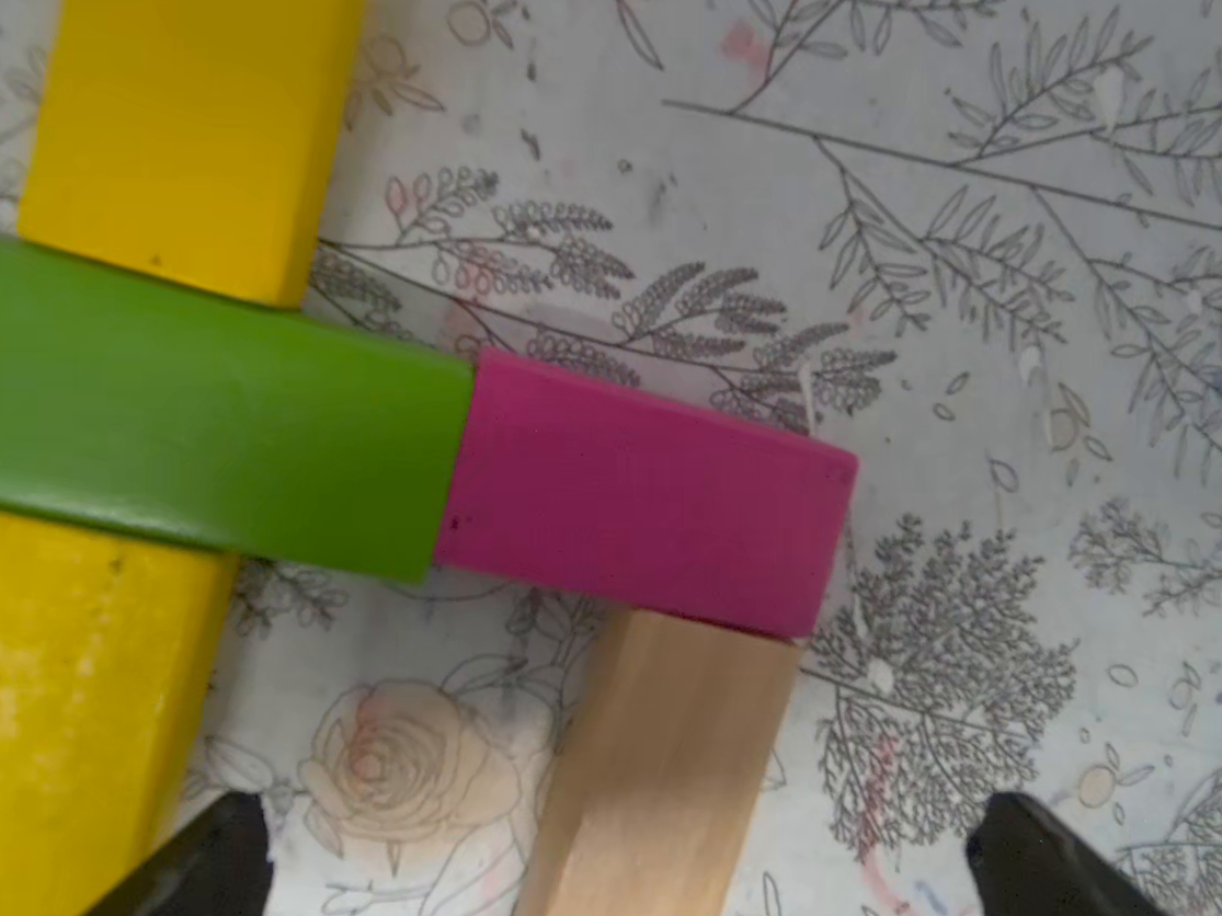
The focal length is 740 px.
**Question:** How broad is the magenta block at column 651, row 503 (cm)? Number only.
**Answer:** 2.8

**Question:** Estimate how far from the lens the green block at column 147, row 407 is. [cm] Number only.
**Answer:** 9.1

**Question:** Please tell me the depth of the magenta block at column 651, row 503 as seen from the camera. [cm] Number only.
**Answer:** 10.9

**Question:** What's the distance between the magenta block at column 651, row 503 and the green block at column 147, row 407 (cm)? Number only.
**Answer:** 6.7

